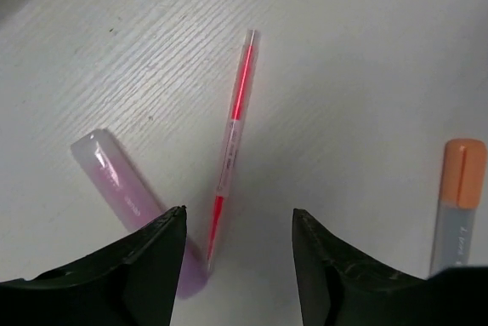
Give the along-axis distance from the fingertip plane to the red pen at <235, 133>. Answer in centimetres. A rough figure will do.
7 cm more.
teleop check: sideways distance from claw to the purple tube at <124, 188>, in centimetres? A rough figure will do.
Probably 7 cm left.
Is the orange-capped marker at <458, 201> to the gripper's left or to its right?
Right for the orange-capped marker at <458, 201>.
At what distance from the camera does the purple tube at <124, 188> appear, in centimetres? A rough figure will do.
20 cm or so.
